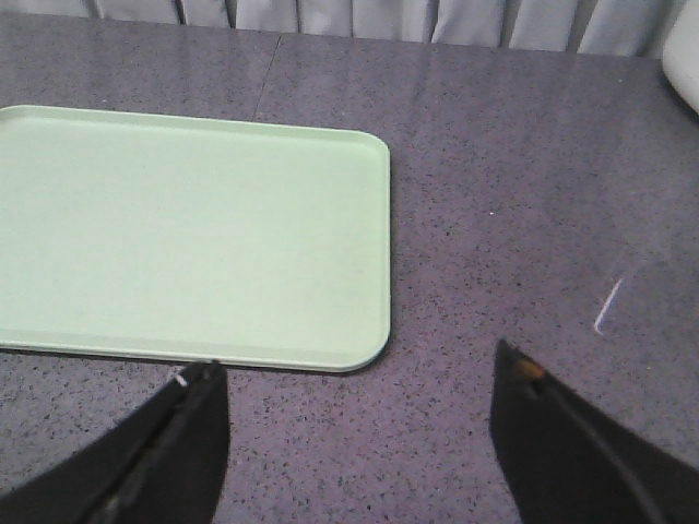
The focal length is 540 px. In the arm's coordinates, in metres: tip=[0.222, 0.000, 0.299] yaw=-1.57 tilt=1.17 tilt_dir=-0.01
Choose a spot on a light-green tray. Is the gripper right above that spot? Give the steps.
Light-green tray: at (164, 237)
Going straight down, the gripper lands: below the image
Error right in the image ≈ -0.140 m
Error up in the image ≈ 0.240 m
Image right, in the arm's axes = (cos(yaw), sin(yaw)) = (cos(-1.57), sin(-1.57)) = (0.001, -1.000)
Image up, in the arm's axes = (-sin(yaw), cos(yaw)) = (1.000, 0.001)
Move = error right * image right + error up * image up = -0.140 * (0.001, -1.000) + 0.240 * (1.000, 0.001) = (0.240, 0.140) m
Goal = tip + move = (0.222, 0.000) + (0.240, 0.140) = (0.462, 0.140) m
Distance to move = sqrt(0.240^2 + 0.140^2) = 0.278 m
Lined up (within 0.02 m)? 0.278 >= 0.02, so no
